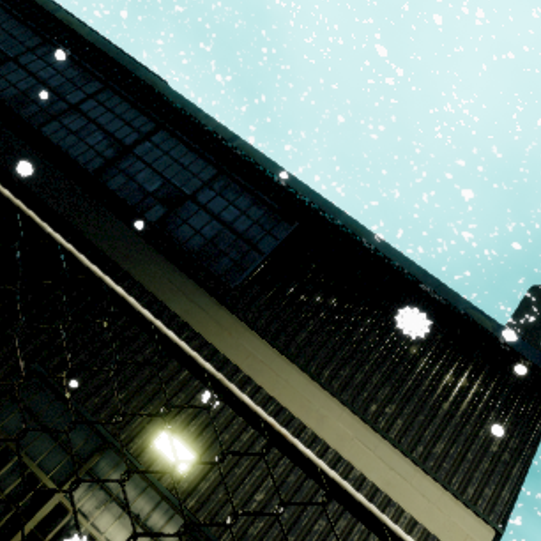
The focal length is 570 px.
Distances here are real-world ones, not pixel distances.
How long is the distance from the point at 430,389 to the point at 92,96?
6.55 m

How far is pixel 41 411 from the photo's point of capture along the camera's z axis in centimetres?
621

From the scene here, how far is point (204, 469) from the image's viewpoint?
6.07 meters

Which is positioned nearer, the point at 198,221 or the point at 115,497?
the point at 115,497

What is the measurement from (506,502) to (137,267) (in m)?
5.07

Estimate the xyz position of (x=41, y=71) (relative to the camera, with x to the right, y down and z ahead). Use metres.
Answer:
(-3.67, -3.18, 8.80)

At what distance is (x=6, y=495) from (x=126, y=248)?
10.1 feet

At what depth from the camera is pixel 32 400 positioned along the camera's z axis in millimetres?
6246

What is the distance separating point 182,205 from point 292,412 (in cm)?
325

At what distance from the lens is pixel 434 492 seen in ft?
20.9

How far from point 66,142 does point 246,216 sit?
2888 mm

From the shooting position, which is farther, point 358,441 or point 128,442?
point 358,441

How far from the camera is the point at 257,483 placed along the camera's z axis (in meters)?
6.09

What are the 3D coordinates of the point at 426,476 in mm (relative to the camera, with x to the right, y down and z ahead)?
(1723, 2275, 6448)

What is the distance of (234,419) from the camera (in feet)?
21.0

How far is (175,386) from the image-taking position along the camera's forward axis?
646 cm

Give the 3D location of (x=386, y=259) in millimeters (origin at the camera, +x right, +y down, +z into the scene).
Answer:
(1572, -167, 7797)

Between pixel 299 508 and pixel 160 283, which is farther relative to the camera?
pixel 160 283

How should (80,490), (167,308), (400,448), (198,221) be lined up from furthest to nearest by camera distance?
(198,221) → (167,308) → (400,448) → (80,490)

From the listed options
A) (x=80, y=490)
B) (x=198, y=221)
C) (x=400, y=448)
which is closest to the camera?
(x=80, y=490)

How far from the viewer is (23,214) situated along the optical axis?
1.33 metres

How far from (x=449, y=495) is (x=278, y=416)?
2.05 metres

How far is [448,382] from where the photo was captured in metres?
7.08
